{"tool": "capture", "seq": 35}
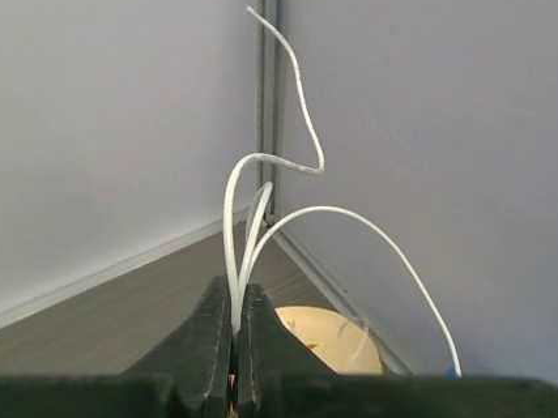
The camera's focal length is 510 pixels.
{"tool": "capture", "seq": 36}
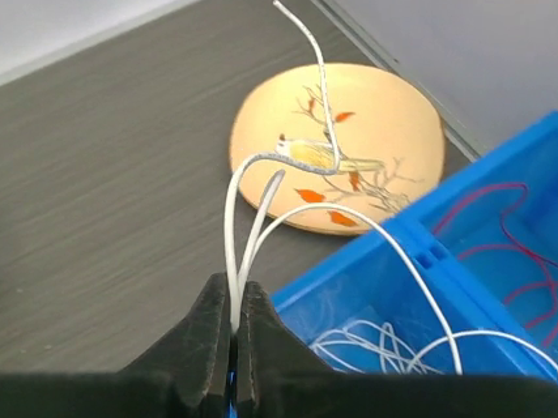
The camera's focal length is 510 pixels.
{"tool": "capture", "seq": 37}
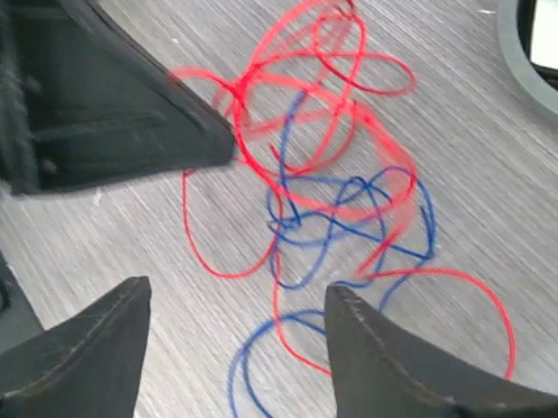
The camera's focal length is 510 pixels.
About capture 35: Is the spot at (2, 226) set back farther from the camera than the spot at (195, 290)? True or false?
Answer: false
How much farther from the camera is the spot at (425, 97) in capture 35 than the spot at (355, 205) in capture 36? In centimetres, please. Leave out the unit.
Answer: 7.0
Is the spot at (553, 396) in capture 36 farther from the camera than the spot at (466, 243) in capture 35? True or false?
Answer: false
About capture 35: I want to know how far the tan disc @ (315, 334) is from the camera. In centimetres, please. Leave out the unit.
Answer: 68.1
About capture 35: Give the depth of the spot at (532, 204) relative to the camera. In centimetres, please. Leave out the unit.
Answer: 46.8
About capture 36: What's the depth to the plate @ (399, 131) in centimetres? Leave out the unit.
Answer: 49.6
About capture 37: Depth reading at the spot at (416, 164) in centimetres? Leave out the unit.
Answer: 31.3
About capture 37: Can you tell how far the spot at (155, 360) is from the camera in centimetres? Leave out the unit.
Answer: 33.7
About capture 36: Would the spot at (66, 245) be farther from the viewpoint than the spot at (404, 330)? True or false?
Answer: true
